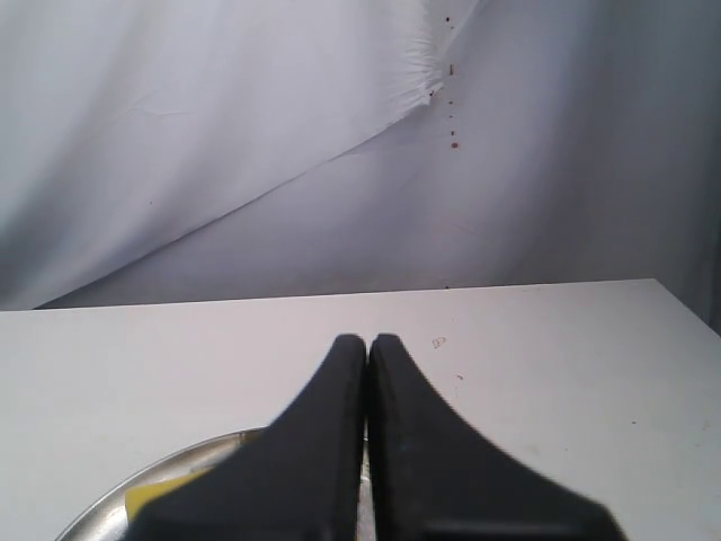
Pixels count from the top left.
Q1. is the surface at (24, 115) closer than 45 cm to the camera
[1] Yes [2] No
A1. 2

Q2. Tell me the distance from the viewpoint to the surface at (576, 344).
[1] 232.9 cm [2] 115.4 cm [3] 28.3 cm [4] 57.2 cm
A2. 4

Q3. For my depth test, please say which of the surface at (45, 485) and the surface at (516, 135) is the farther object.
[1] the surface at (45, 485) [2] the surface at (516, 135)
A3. 2

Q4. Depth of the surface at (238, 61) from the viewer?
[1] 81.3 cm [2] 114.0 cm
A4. 1

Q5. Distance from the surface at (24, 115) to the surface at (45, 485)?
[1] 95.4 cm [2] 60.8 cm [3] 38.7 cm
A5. 2

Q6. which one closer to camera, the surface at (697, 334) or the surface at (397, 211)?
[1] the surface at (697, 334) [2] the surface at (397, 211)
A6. 1

